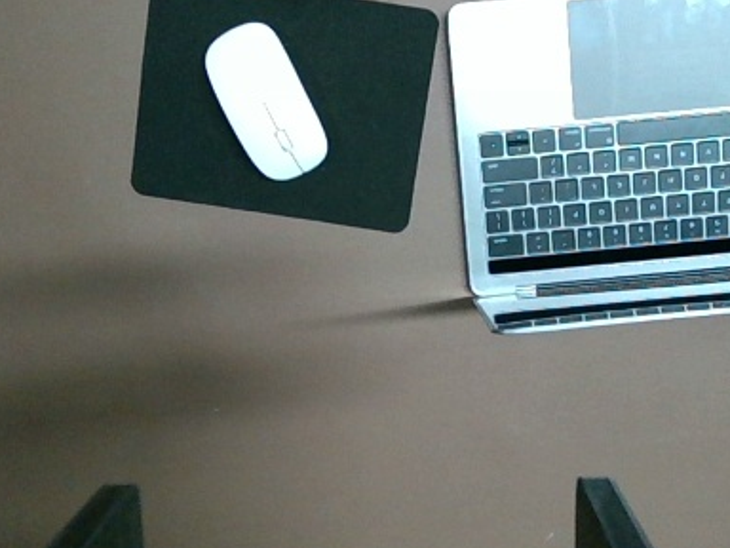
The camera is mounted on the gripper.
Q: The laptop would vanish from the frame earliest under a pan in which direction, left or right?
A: Left
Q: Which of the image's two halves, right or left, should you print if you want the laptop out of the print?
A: Left
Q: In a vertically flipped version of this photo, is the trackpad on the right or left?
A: Right
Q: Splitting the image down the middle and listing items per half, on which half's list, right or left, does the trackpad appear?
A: Right
